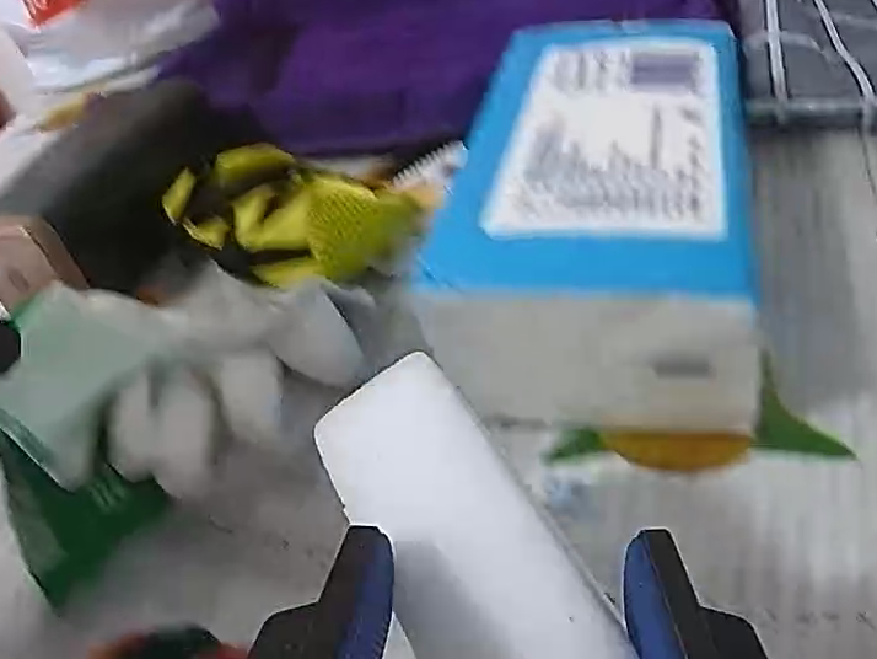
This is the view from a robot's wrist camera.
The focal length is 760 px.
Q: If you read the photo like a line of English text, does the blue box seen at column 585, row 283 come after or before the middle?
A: after
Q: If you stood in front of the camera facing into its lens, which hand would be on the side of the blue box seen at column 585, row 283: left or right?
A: left
